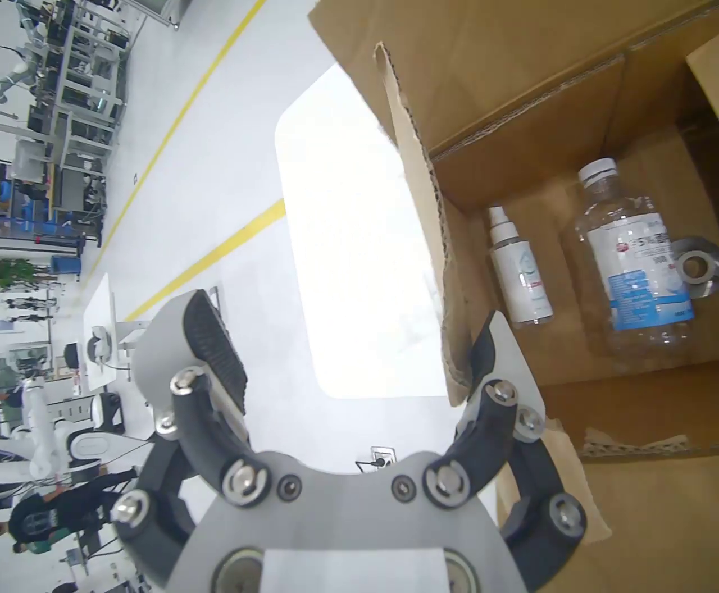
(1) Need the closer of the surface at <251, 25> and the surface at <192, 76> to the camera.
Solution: the surface at <251, 25>
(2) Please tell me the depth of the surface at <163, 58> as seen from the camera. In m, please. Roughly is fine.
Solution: roughly 2.44 metres
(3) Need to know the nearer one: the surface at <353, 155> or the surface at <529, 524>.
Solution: the surface at <529, 524>
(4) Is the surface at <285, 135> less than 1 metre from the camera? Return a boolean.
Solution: true
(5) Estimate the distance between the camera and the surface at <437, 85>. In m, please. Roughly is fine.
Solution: roughly 0.17 metres
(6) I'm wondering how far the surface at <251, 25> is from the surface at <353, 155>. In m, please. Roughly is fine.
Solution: roughly 2.02 metres
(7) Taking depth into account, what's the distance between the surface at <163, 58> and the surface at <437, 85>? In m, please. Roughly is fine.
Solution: roughly 3.72 metres
